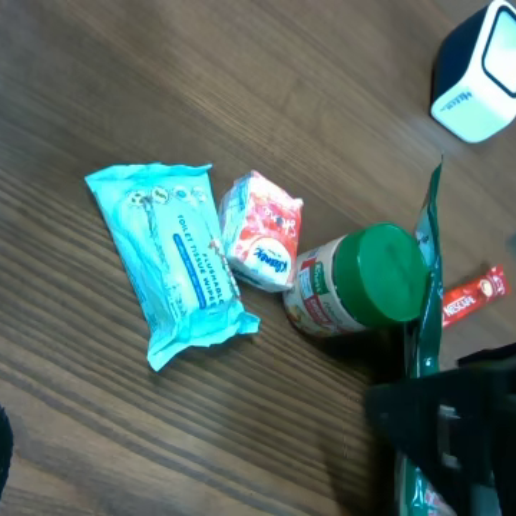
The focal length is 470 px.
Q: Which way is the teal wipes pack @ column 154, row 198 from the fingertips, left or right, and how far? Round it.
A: 6 cm to the left.
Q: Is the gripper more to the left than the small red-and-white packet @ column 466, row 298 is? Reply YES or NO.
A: YES.
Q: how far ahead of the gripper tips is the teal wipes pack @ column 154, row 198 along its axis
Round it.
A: 20 cm.
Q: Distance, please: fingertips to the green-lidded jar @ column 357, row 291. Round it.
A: 20 cm.
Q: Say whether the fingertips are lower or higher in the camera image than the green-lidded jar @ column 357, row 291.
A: Lower.
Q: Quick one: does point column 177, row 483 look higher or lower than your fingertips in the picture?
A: Lower.
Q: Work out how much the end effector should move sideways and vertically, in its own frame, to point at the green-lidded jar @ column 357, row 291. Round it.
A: 7 cm to the right; 7 cm down.
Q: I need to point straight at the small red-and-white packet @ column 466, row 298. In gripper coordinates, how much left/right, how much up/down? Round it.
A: 21 cm to the right; 16 cm down.
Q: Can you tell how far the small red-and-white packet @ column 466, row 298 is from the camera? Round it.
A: 45 cm.
